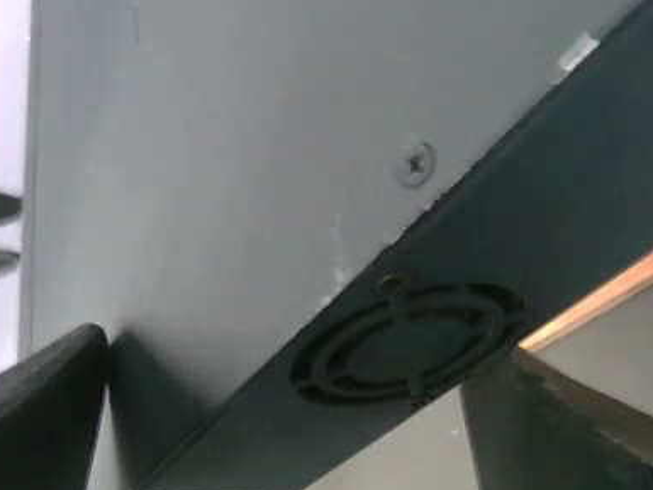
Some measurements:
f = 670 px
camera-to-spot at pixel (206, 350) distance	0.111 metres.
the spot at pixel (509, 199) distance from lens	0.075 metres.
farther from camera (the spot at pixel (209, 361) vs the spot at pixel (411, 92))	The spot at pixel (209, 361).
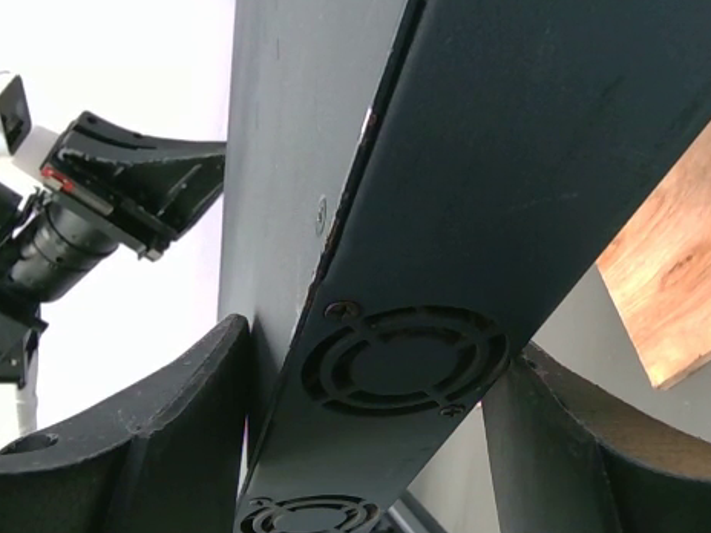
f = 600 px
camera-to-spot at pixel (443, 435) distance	0.137 metres.
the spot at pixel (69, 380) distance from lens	0.923 metres.
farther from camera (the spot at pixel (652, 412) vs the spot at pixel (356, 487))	The spot at pixel (652, 412).
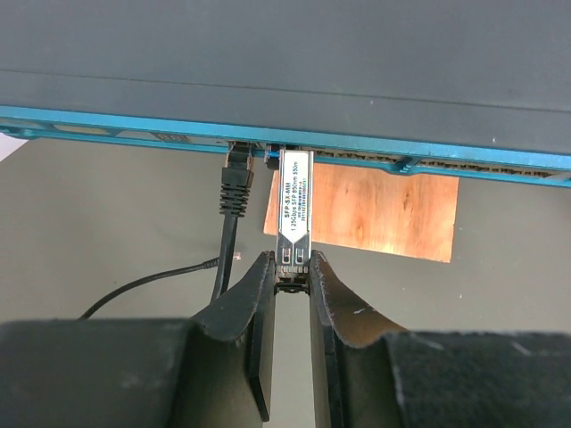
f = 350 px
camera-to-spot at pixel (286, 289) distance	0.133 metres.
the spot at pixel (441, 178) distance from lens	0.419 metres.
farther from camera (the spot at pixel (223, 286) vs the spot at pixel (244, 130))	The spot at pixel (223, 286).
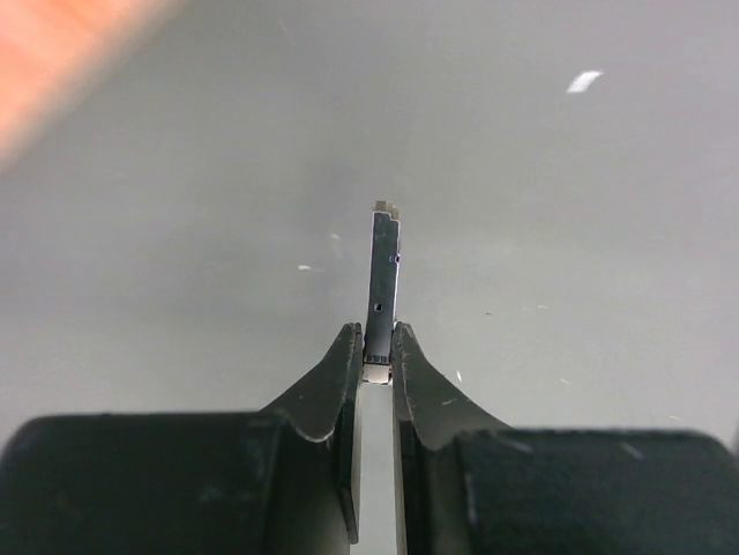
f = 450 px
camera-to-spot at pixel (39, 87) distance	0.193 metres.
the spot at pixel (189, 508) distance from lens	0.030 metres.
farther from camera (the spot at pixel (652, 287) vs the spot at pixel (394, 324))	The spot at pixel (652, 287).
